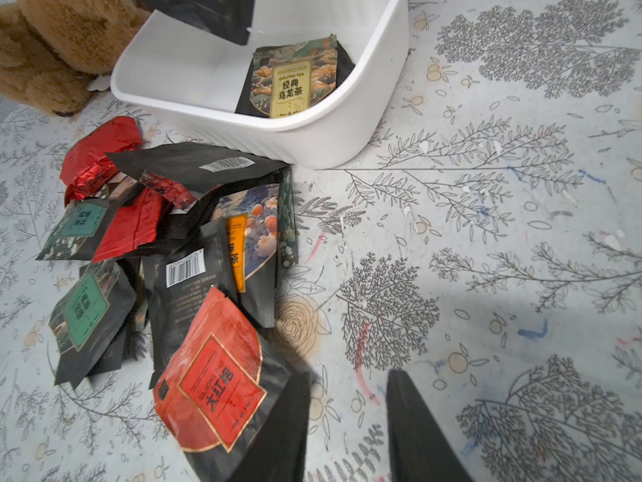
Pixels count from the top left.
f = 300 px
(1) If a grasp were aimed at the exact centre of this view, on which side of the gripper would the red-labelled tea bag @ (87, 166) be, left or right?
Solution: left
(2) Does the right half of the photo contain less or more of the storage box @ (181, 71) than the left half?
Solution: less
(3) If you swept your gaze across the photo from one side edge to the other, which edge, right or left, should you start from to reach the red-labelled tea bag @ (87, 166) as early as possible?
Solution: left
